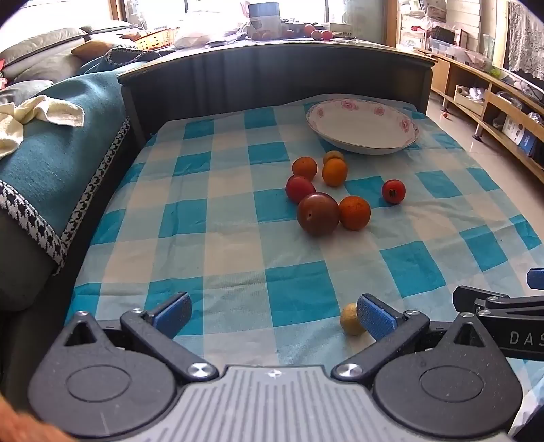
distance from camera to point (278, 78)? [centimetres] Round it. approx. 40 centimetres
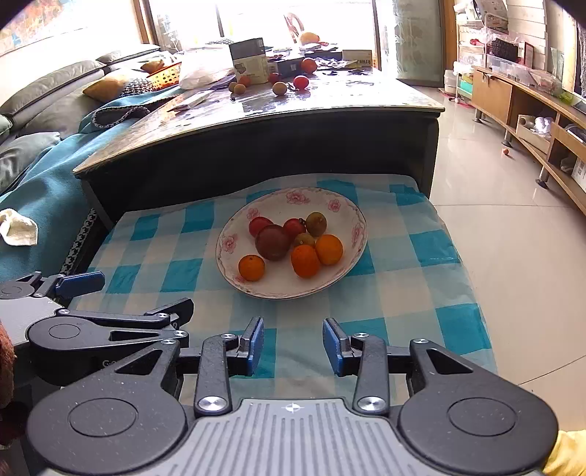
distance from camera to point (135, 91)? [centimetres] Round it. approx. 97 centimetres
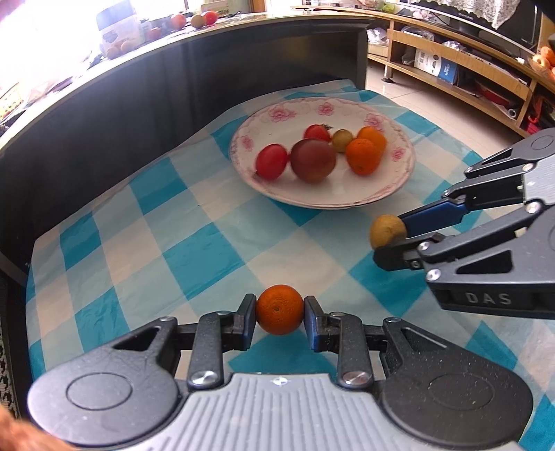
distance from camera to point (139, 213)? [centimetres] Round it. approx. 24 centimetres
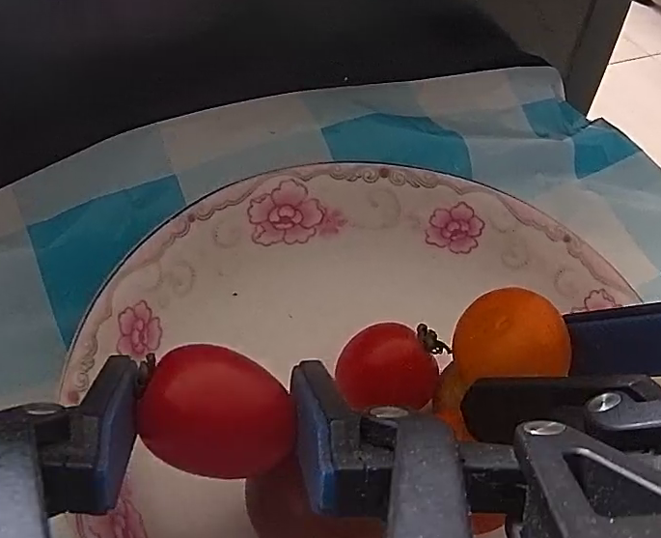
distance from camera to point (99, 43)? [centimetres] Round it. approx. 20 centimetres
